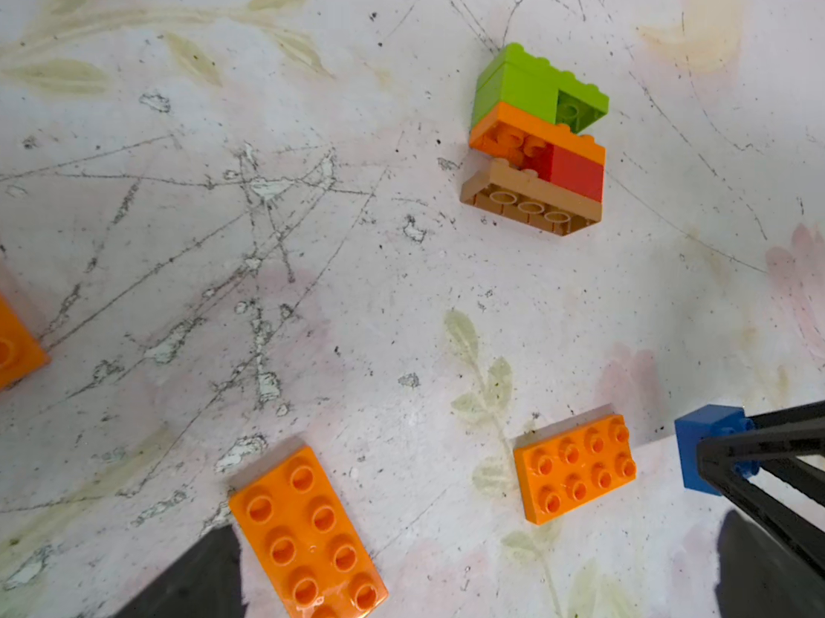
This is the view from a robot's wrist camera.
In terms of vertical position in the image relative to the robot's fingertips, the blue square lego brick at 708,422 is further up.
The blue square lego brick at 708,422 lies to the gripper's right.
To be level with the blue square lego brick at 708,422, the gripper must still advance 12.4 cm.
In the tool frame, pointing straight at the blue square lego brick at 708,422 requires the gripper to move down.
